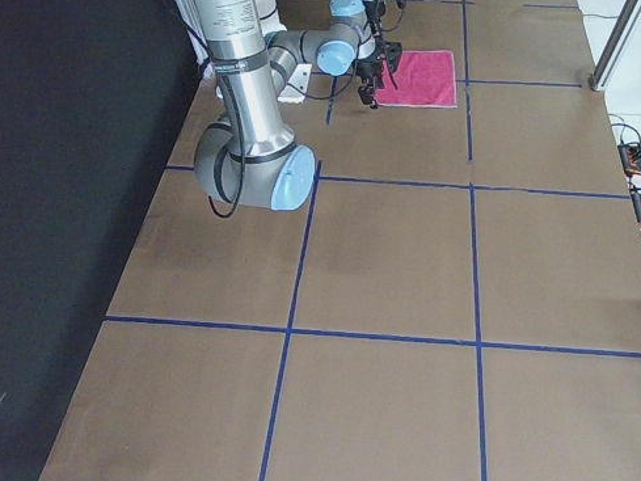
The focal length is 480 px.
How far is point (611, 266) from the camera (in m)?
1.106
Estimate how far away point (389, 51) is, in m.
1.213
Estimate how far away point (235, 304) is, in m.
1.055
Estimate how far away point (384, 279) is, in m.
1.084
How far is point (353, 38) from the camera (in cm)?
109.2
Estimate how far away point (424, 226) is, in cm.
116.6
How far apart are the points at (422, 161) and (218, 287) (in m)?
0.597
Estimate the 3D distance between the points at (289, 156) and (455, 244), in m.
0.502
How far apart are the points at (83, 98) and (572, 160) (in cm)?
118.2
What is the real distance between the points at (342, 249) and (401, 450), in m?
0.439
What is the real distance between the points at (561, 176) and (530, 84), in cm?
34.7
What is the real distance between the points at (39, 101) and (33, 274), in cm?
33.5
